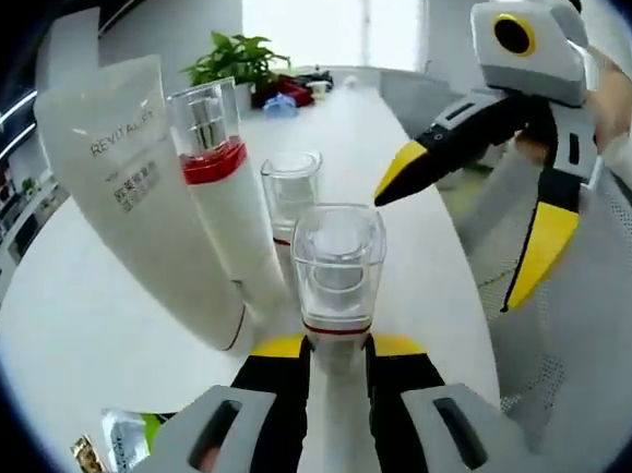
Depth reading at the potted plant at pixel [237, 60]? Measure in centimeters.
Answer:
Roughly 64.0cm
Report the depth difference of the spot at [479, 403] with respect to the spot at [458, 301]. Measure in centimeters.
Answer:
Roughly -13.2cm
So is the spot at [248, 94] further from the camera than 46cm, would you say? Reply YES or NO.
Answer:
YES
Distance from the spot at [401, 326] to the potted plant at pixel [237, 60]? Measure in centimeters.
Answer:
Roughly 94.4cm
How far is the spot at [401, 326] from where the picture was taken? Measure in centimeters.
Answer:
Roughly 16.4cm
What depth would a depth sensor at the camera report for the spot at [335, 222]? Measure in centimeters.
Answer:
Roughly 7.4cm
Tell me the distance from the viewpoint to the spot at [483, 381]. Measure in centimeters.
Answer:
Roughly 11.5cm
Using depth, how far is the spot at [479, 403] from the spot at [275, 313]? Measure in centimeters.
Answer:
Roughly 16.1cm
